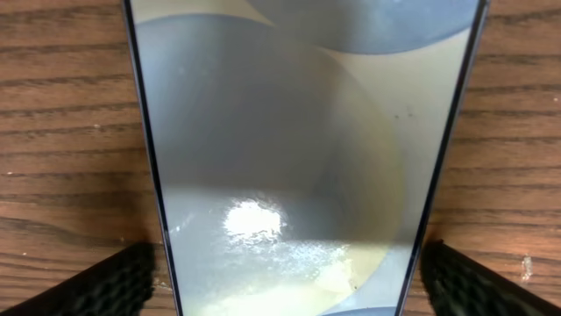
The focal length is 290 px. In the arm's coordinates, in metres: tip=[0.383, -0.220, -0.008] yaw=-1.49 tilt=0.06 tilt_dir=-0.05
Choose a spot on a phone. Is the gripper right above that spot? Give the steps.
Phone: pixel (301, 91)
Where the gripper would land: (278, 259)
Gap right in the image ~ 0.006 m
Gap up in the image ~ 0.056 m
Image right, in the arm's axes = (cos(yaw), sin(yaw)) = (cos(-1.49), sin(-1.49)) = (0.081, -0.997)
Image up, in the arm's axes = (-sin(yaw), cos(yaw)) = (0.997, 0.081)
Move = gap right * image right + gap up * image up = 0.006 * (0.081, -0.997) + 0.056 * (0.997, 0.081) = (0.056, -0.001) m
Target = tip + move = (0.383, -0.220) + (0.056, -0.001) = (0.439, -0.221) m
Length of the move = sqrt(0.056**2 + (-0.001)**2) = 0.056 m
Lined up (within 0.02 m)? 0.056 >= 0.02, so no
